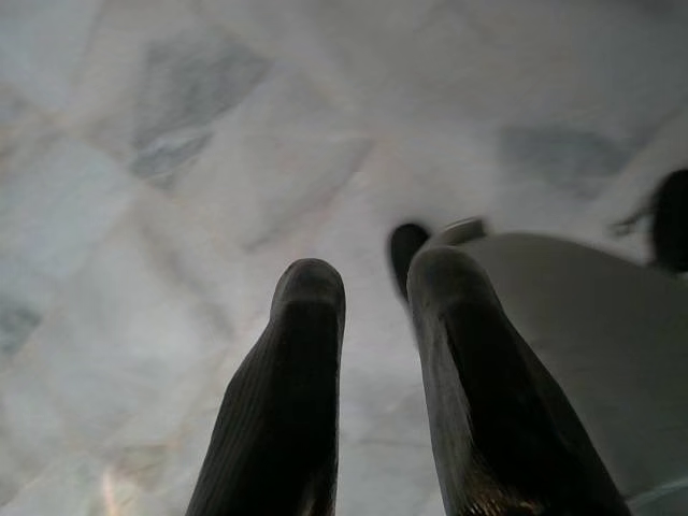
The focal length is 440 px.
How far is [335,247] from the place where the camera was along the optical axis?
0.630 metres

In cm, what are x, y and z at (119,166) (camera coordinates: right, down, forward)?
(-35.0, -13.9, 65.3)

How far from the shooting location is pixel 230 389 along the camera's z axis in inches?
3.27

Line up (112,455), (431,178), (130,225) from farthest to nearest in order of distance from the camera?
1. (112,455)
2. (130,225)
3. (431,178)

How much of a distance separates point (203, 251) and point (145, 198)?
119 millimetres

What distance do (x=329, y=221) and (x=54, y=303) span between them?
0.480 m

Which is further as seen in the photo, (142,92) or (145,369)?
(145,369)

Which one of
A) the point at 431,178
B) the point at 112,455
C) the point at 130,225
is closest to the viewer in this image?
the point at 431,178

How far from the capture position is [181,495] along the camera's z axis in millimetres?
734

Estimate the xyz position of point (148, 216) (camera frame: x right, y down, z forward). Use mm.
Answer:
(-308, -63, 659)

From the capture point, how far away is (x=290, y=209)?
2.066 feet

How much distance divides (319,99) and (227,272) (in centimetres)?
28.6

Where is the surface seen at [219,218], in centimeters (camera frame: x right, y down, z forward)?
(-19.4, -5.8, 64.5)

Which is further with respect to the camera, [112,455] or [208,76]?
[112,455]

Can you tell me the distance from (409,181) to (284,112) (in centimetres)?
20.0

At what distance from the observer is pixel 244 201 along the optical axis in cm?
63.6

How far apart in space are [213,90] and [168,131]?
91 millimetres

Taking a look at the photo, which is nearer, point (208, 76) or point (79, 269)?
point (208, 76)

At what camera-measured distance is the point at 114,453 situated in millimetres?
737

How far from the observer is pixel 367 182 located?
61.1 centimetres

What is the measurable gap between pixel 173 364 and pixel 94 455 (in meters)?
0.240

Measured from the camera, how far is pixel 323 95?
60.0 centimetres

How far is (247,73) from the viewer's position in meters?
0.608
